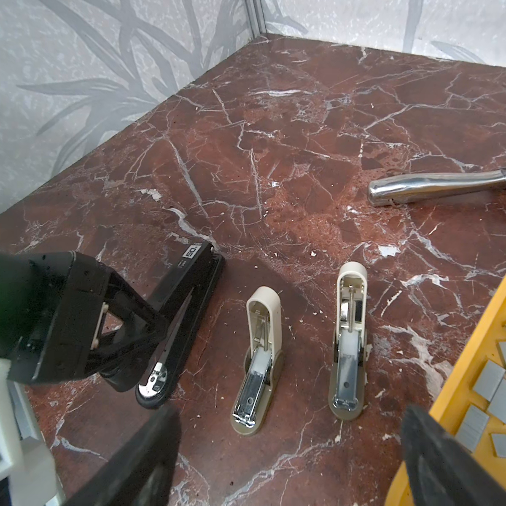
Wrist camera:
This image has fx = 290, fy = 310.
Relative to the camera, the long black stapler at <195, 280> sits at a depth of 28.6cm.
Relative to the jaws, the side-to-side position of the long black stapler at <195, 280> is 8.9cm to the left.
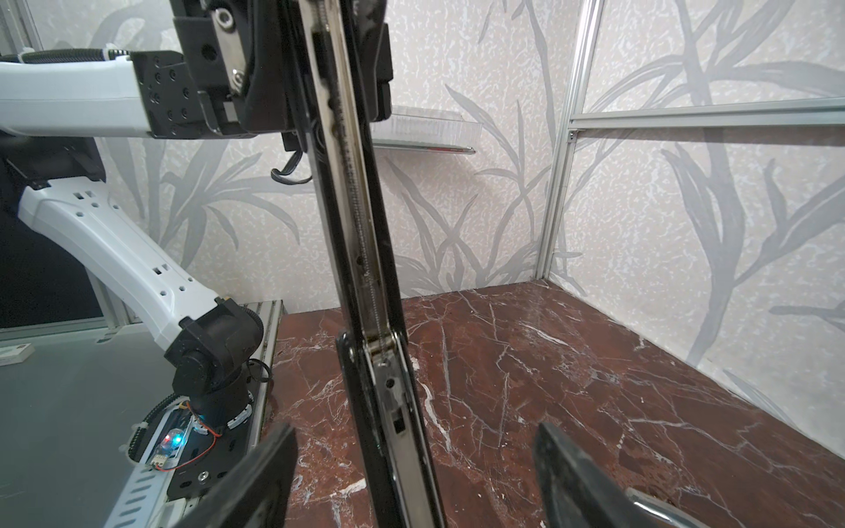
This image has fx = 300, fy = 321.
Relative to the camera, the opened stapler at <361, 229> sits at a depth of 11.6cm.
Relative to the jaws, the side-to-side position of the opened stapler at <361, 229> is 1.8cm to the left.
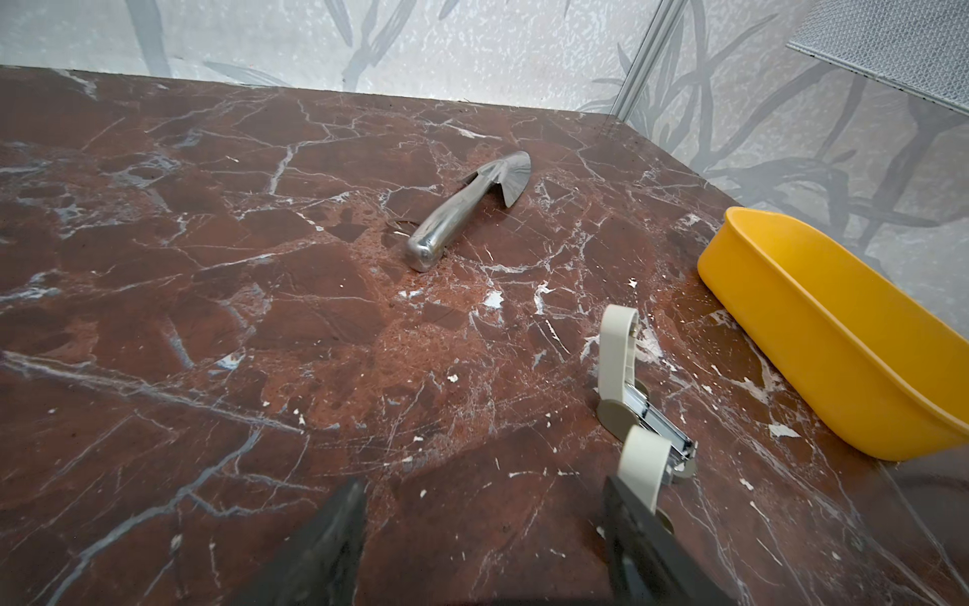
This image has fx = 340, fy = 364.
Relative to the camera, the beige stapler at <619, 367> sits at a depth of 19.7cm.
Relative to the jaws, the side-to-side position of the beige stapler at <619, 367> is 8.1cm to the right.
